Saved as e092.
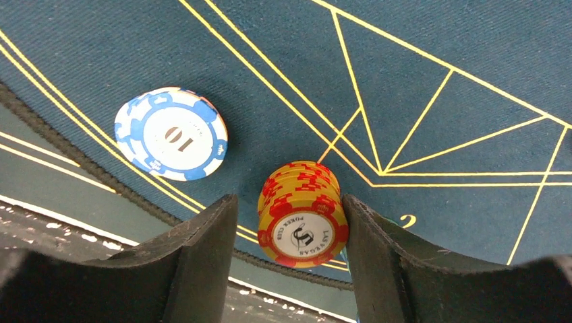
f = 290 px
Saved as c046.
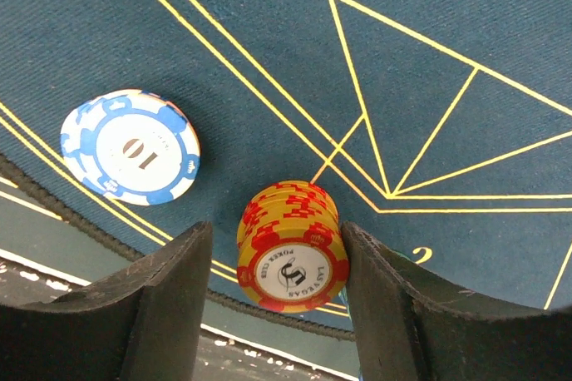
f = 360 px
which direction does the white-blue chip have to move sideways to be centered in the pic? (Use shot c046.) Right
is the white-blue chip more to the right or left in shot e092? Left
